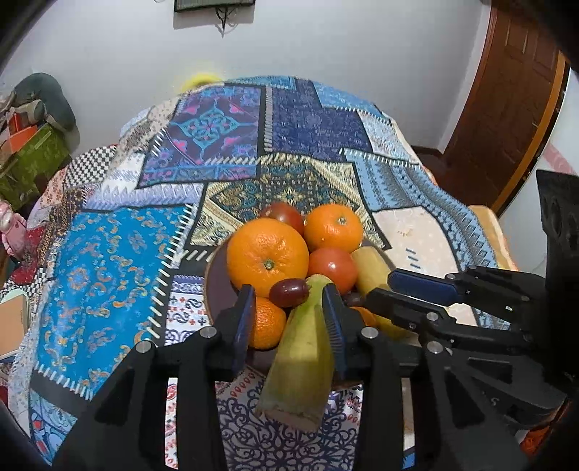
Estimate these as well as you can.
Q: Depth-wise, which is further back, the point at (181, 130) or the point at (229, 348)?
A) the point at (181, 130) B) the point at (229, 348)
A: A
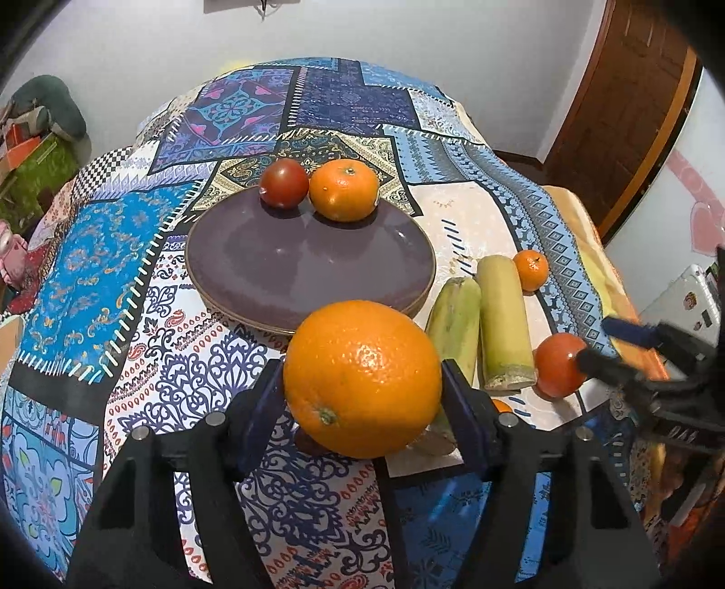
Q: Depth-wise, which is further back, the point at (387, 180) or the point at (183, 266)?
A) the point at (387, 180) B) the point at (183, 266)
A: A
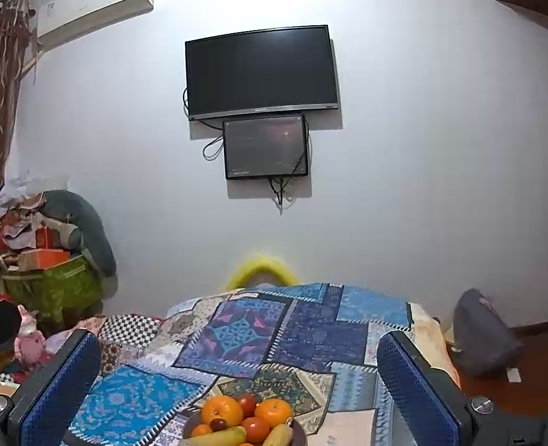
Q: Depth-wise, which is further back, the point at (258, 428) or the point at (323, 230)?
A) the point at (258, 428) B) the point at (323, 230)
A: B
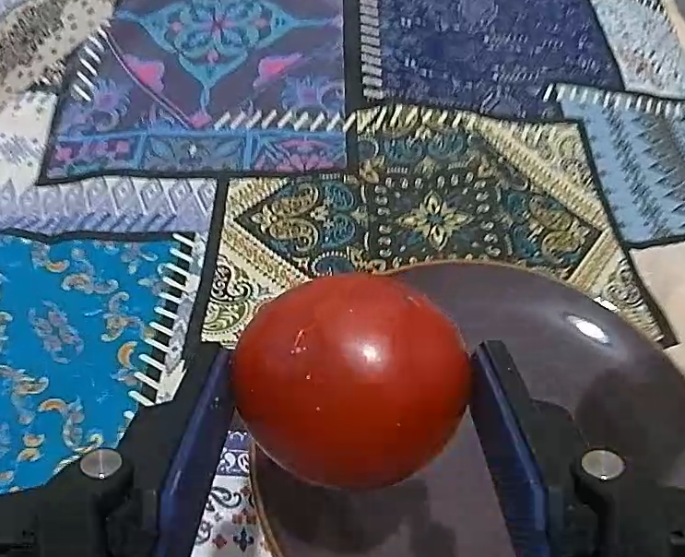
Q: Depth-wise, which is further back, the point at (336, 413) or the point at (466, 134)?
A) the point at (466, 134) B) the point at (336, 413)
A: A
